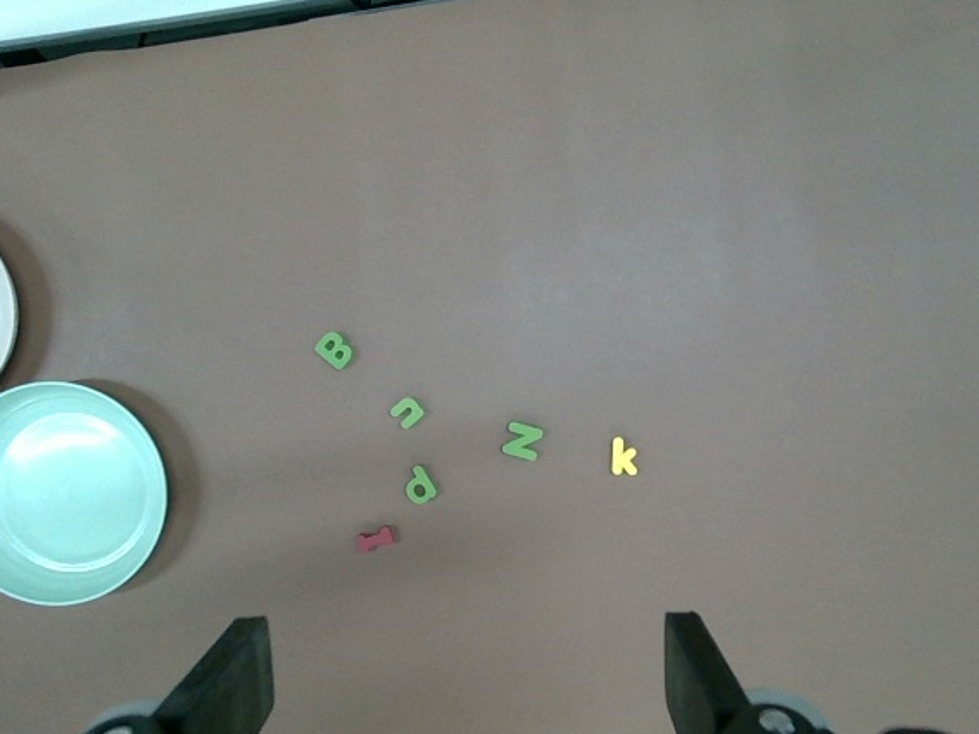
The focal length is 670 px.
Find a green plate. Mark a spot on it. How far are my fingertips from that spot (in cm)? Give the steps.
Where the fingertips would meet: pixel (469, 624), depth ≈ 16.4 cm
Green plate: pixel (63, 482), depth ≈ 60.3 cm
Ahead = object depth - fingertip depth = 60.3 - 16.4 = 43.9 cm
Right of the fingertips ≈ -39.9 cm
Down from the fingertips ≈ 3.3 cm
Total distance = √(ahead² + right² + down²) = √(43.9² + (-39.9)² + 3.3²) = 59.4 cm
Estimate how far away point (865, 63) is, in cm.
59.1
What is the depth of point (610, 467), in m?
0.606
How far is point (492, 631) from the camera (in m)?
0.612
